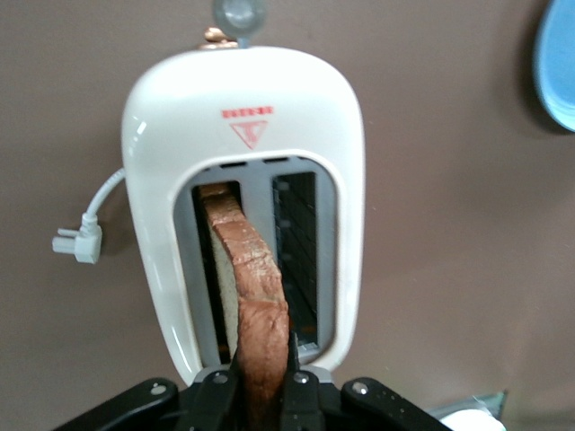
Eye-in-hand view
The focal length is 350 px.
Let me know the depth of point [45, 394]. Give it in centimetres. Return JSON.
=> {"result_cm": 39}
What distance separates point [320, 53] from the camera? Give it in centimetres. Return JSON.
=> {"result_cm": 31}
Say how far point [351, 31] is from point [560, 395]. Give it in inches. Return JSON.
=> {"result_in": 28}
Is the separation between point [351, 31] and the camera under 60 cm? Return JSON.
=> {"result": true}
